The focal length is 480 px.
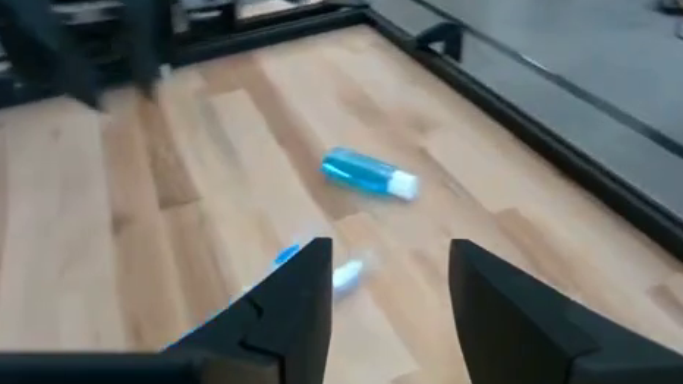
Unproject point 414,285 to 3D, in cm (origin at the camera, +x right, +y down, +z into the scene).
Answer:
(5.6, 7.1, 36.6)

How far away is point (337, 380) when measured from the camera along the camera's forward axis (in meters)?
0.312

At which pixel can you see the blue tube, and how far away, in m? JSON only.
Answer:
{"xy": [368, 175], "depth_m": 0.438}

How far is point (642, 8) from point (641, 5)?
0.053 m

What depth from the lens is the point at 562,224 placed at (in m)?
0.403

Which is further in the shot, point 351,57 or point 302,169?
point 351,57

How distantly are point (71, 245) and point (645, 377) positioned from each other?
454 mm

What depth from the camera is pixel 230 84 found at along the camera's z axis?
616 millimetres

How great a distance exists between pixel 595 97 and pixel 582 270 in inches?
84.32

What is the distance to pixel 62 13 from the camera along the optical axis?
257mm

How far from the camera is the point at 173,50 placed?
284 mm

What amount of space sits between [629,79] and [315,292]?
8.834 feet

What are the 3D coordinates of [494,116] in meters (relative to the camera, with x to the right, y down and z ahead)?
(0.170, -0.084, 0.523)

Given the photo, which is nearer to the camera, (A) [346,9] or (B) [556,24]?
(A) [346,9]

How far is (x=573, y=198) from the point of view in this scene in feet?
1.400

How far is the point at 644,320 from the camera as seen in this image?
332mm

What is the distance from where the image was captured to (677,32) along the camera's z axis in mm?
2643

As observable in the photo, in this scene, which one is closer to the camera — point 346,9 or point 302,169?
point 302,169
